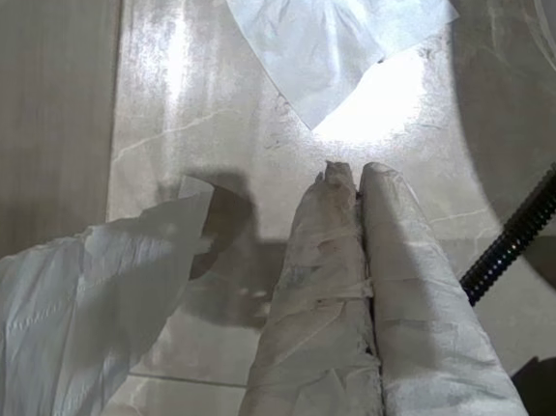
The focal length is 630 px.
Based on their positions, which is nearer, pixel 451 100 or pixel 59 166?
pixel 59 166

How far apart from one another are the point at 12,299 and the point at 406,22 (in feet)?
1.48

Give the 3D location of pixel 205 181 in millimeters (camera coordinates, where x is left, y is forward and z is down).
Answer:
(64, 565, -23)

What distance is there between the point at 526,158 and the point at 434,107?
9.4 cm

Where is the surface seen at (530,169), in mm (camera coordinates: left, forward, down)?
(-224, 551, -34)

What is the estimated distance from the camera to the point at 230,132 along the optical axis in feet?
1.83

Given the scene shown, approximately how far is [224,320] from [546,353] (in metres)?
0.30

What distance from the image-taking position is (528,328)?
56.7 cm

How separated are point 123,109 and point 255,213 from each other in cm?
14.8

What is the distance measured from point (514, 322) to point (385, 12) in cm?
30.1

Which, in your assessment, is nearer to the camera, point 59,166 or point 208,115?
point 59,166

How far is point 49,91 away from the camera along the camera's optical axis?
0.42 metres

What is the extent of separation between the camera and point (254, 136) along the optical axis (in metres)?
0.56

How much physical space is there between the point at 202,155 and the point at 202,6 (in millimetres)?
128

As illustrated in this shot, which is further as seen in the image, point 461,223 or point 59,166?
point 461,223

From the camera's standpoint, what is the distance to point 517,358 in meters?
0.57

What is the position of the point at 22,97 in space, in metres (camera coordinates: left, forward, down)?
(0.152, 0.382, -0.066)

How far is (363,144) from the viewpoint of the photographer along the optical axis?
1.821 feet

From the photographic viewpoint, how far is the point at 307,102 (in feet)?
1.81

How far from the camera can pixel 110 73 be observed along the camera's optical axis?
1.795ft

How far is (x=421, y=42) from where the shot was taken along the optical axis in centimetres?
54.2
